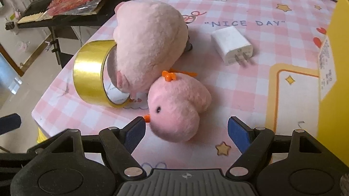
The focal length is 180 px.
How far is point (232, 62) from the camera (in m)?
0.251
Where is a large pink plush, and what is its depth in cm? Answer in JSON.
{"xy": [148, 47], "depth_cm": 17.0}
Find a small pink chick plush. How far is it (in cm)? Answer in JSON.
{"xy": [176, 107], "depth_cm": 15.5}
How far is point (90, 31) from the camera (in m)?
1.133
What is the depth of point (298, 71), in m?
0.226
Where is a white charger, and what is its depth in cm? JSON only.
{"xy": [232, 49], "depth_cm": 23.4}
